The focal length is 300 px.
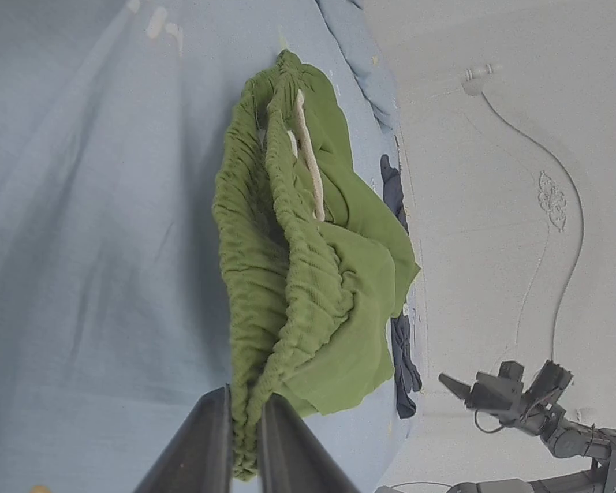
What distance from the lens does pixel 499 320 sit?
0.908 meters

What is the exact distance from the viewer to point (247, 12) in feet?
0.793

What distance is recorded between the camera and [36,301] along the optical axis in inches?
2.84

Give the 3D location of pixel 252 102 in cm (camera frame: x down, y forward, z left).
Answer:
(-9.4, 18.2, 3.3)

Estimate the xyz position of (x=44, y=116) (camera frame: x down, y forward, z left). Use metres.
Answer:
(-0.048, 0.076, 0.094)

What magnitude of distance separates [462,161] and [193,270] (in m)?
1.255

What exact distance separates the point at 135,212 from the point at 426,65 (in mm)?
1794

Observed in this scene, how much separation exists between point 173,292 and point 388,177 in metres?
0.731

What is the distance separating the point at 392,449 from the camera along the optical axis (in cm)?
58.8

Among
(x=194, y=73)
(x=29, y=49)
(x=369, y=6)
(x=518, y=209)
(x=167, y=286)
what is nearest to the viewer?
(x=29, y=49)

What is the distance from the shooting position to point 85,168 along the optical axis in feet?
0.307

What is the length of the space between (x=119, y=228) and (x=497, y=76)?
1.624 m

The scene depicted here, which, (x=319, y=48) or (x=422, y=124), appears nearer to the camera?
(x=319, y=48)

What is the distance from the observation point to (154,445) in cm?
10.5

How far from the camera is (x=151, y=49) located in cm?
12.8

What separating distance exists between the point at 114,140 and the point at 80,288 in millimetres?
65

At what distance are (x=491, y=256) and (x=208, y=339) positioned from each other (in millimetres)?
1083

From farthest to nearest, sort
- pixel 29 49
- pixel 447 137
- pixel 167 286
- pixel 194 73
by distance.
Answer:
pixel 447 137 > pixel 194 73 > pixel 167 286 > pixel 29 49

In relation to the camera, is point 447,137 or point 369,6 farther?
point 369,6

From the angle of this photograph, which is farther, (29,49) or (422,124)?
(422,124)

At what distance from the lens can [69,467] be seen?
0.070m

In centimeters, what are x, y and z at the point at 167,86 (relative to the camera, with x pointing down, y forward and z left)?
(-8.8, 13.8, 7.3)

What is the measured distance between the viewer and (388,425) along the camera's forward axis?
1.792ft
